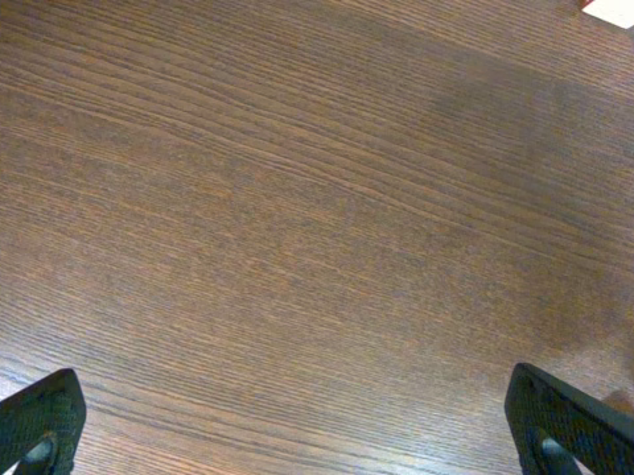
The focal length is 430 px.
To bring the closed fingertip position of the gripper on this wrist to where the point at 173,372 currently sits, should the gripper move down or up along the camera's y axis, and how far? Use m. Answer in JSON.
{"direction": "down", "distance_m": 0.045}

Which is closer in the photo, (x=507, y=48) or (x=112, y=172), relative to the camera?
(x=112, y=172)

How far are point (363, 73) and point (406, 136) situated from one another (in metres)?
0.045

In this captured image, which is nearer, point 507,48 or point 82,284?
point 82,284

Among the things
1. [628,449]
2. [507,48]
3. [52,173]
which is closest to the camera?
[628,449]

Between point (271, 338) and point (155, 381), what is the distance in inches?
2.84

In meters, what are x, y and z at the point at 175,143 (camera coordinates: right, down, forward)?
(-0.083, -0.055, 0.247)

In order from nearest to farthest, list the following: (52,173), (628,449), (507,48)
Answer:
(628,449) < (52,173) < (507,48)

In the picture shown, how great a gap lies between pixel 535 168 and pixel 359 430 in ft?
0.622

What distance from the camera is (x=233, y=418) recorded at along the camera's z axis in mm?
248

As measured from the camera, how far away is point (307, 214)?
252 mm

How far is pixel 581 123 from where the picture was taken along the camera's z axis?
0.267 metres

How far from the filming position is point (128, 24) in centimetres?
24.5

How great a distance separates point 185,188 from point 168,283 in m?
0.056

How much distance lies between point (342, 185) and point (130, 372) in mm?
165

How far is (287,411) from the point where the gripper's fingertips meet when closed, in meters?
0.170

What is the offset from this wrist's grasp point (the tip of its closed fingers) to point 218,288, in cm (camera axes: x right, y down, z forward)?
(-5.2, -0.4, 15.3)

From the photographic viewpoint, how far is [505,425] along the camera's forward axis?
261 millimetres

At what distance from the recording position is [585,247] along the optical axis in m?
0.266

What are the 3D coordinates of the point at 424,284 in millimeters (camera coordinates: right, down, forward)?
(63, 28, 258)

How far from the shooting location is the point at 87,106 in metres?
0.243

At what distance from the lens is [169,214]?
24.6 cm

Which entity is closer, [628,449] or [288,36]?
[628,449]

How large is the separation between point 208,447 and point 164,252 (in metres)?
0.117

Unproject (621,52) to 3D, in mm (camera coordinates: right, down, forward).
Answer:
(187, -114, 270)

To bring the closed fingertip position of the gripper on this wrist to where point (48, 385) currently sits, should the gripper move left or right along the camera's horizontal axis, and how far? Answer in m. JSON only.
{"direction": "left", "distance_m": 0.047}

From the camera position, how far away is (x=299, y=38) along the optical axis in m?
0.253
